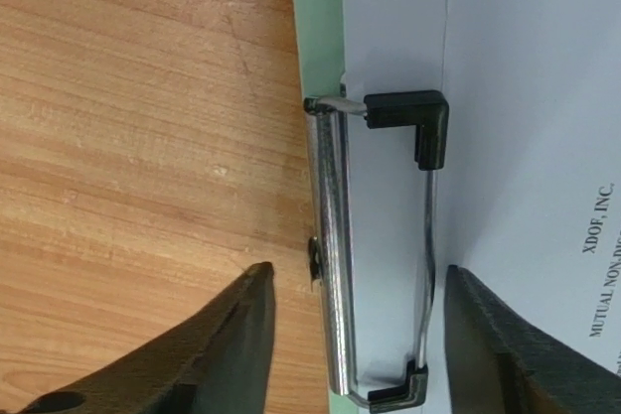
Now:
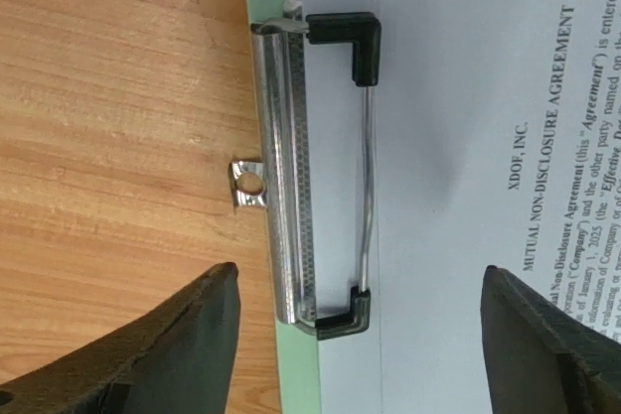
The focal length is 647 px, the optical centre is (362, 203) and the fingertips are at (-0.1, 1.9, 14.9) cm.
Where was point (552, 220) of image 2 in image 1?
out of view
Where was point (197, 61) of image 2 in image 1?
[226, 87]
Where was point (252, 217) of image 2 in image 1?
[280, 255]
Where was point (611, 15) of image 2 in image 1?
out of view
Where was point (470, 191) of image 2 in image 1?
[538, 249]
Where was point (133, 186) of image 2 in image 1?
[151, 214]
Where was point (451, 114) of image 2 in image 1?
[526, 170]
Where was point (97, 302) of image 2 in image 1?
[109, 327]
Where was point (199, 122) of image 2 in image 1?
[225, 153]
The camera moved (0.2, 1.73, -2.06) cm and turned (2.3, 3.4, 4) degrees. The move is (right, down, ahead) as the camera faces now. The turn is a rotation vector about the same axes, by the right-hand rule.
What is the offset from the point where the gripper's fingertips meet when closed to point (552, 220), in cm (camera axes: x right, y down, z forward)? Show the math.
In image 1: out of view, so can't triangulate
Depth ≈ 17.8 cm
Right of the camera = (x - centre x) · depth / focal length = (552 - 362) · 17.8 / 647 = 5.2 cm
Down from the camera = (y - centre y) · depth / focal length = (220 - 203) · 17.8 / 647 = 0.5 cm
From the fingertips = (right, down, depth) - fingertips = (5.2, 0.5, 17.8) - (-0.1, 1.9, 14.9) = (5.3, -1.4, 2.9) cm
Between the fingers? no
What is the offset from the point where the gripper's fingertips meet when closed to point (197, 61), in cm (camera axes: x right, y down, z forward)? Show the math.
In image 1: (226, 87)
Lens distortion: small
Corrected for the turn = (226, 87) rotated by (-2.3, -3.4, -4) degrees = (179, 123)
Shift in y = 123 - 61 = 62 px
Pixels from centre = 123 - 203 = -80 px
Depth = (focal length · move down - pixels from centre · move ahead) / shift = (647 · 1.73 - (-80) · (-2.06)) / 62 = (1119.31 - 164.8) / 62 = 954.51 / 62 = 15.4 cm
Right of the camera = (x - centre x) · depth / focal length = (197 - 362) · 15.4 / 647 = -3.9 cm
Down from the camera = (y - centre y) · depth / focal length = (61 - 203) · 15.4 / 647 = -3.4 cm
From the fingertips = (right, down, depth) - fingertips = (-3.9, -3.4, 15.4) - (-0.1, 1.9, 14.9) = (-3.8, -5.3, 0.5) cm
Between the fingers? no
